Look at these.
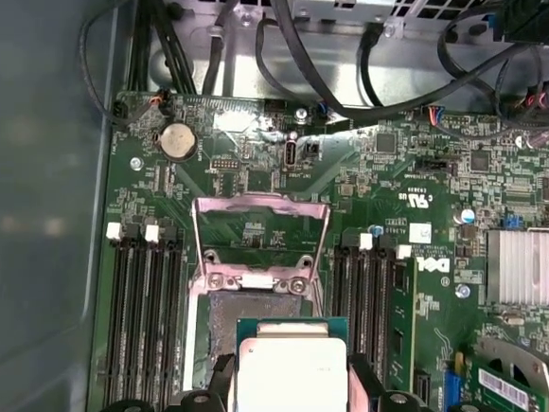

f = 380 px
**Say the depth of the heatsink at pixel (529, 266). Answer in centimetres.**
approx. 21.1 centimetres

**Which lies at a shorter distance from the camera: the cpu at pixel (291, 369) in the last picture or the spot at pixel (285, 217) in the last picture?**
the cpu at pixel (291, 369) in the last picture

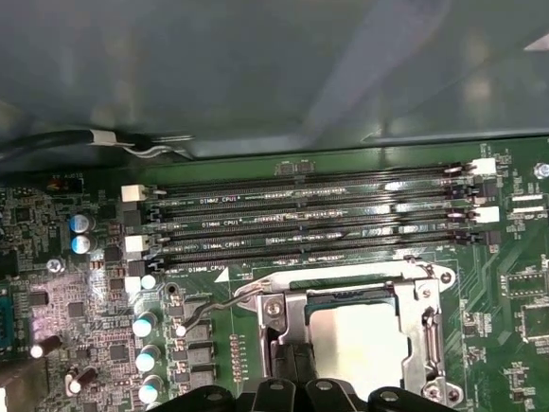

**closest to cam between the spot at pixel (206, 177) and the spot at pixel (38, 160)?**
the spot at pixel (38, 160)

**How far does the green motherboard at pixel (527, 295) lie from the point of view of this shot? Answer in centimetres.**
approx. 18.0 centimetres

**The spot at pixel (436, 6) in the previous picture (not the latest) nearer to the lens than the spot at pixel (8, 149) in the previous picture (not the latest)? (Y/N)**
N

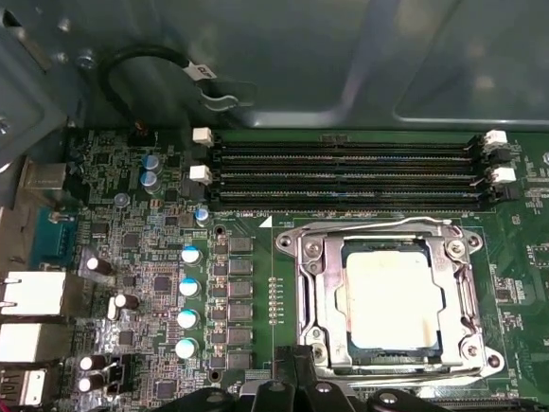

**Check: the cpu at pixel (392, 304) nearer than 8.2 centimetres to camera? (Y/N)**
N

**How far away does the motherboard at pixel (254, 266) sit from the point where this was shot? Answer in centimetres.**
approx. 18.2 centimetres

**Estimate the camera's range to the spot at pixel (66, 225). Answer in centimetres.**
approx. 18.1 centimetres

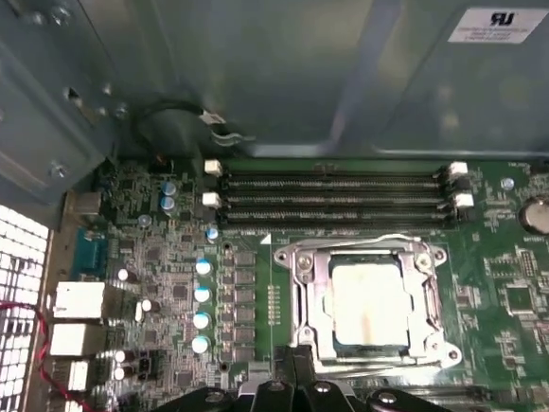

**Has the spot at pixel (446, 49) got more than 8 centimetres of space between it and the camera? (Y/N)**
Y

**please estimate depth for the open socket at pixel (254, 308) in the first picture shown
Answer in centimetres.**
approx. 21.0 centimetres

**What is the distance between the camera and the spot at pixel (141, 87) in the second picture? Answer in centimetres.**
approx. 8.8 centimetres

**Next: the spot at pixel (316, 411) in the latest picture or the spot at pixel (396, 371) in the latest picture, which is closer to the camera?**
the spot at pixel (316, 411) in the latest picture

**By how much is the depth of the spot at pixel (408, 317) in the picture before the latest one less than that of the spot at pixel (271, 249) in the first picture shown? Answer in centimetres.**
4.9 centimetres

